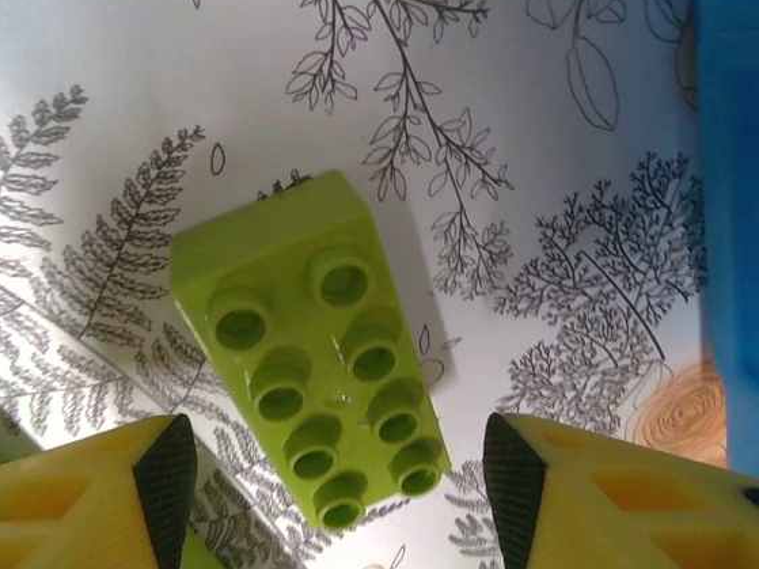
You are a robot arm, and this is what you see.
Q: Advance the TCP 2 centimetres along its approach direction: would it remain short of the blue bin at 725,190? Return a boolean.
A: False
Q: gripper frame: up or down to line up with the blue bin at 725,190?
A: Up
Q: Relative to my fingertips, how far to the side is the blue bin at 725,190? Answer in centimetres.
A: Right by 6.0 centimetres
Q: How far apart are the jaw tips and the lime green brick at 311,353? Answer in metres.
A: 0.020 metres
